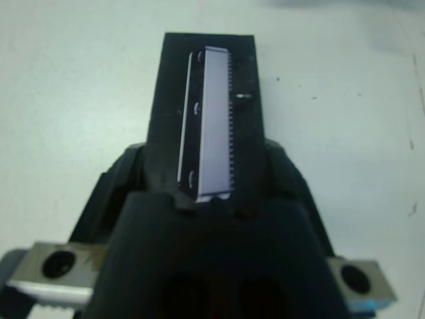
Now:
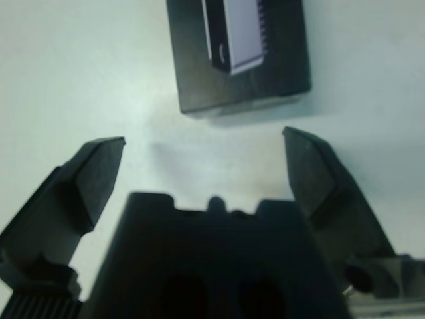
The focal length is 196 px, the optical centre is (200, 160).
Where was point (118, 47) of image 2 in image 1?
hidden
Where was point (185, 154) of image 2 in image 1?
hidden
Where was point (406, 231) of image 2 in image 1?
out of view
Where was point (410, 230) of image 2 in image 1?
out of view
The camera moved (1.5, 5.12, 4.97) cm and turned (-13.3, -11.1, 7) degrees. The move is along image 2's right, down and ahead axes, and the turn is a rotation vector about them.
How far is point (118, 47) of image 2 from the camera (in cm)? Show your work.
In image 1: hidden, so can't triangulate
Depth ~ 10.8 cm
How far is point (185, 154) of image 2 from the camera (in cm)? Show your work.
In image 1: hidden, so can't triangulate
Depth ~ 11.0 cm
